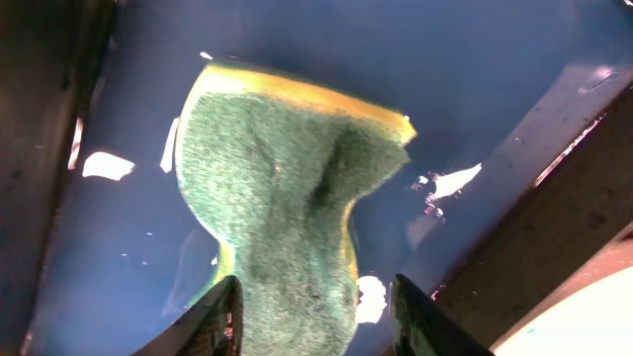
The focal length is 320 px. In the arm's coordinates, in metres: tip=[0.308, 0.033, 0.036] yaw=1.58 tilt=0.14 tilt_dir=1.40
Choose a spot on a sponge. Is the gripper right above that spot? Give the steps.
Sponge: at (289, 147)
Going straight down, the gripper lands at: (306, 250)
Offset right in the picture ≈ -0.005 m
Offset up in the picture ≈ 0.037 m
Picture right, in the arm's axes = (cos(yaw), sin(yaw)) = (cos(1.58), sin(1.58)) = (-0.009, 1.000)
Picture up, in the arm's axes = (-sin(yaw), cos(yaw)) = (-1.000, -0.009)
Move = offset right × picture right + offset up × picture up = -0.005 × (-0.009, 1.000) + 0.037 × (-1.000, -0.009) = (-0.037, -0.005) m
New position = tip + move = (0.308, 0.033) + (-0.037, -0.005) = (0.271, 0.028) m
Distance to move = √((-0.037)² + (-0.005)²) = 0.037 m
Lined up (within 0.02 m)? 0.037 ≥ 0.02, so no
